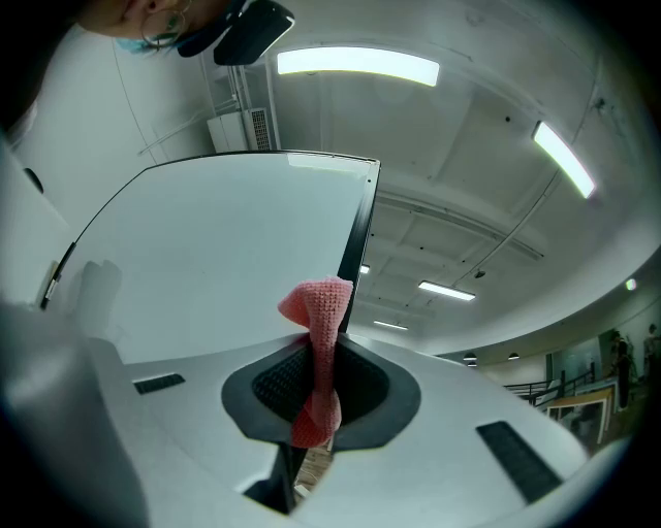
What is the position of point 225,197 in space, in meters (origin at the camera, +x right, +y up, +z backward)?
(-0.171, 0.104, -0.227)

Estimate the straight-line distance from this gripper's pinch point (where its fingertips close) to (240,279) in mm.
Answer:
95

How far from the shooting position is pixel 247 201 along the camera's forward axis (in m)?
0.215

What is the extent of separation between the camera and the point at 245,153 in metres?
0.352

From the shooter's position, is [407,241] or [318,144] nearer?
[318,144]

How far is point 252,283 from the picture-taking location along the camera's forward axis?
14.2 cm

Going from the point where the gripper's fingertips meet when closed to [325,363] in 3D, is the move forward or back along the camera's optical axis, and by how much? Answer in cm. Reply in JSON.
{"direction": "back", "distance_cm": 2.4}

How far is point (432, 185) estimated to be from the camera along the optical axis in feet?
5.613

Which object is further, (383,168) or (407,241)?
(407,241)

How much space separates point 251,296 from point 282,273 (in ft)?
0.119

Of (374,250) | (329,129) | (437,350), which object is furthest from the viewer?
(437,350)

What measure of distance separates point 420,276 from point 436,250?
3.235 ft

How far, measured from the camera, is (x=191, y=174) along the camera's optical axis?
305mm

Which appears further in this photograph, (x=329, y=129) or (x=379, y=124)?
(x=329, y=129)

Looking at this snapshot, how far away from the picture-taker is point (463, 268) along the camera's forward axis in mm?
2768

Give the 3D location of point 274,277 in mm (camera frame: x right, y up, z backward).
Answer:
(-51, -18, -145)

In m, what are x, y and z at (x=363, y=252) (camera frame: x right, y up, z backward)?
(0.037, 0.007, -0.159)

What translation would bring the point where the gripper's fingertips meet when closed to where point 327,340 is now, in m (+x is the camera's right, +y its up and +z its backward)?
(0.007, 0.007, 0.024)

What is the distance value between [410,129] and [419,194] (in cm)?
85.3

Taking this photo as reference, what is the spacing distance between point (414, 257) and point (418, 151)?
2.192 meters

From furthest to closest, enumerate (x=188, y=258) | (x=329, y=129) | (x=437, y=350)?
(x=437, y=350), (x=329, y=129), (x=188, y=258)

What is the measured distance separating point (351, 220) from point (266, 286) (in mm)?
124

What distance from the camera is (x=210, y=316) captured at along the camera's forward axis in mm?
122

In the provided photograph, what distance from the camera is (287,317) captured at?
105 mm

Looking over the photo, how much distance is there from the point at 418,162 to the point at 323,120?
123.5 cm

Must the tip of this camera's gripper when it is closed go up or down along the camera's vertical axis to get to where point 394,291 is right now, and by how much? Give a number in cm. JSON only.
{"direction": "down", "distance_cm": 90.5}

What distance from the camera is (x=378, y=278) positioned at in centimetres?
414.3
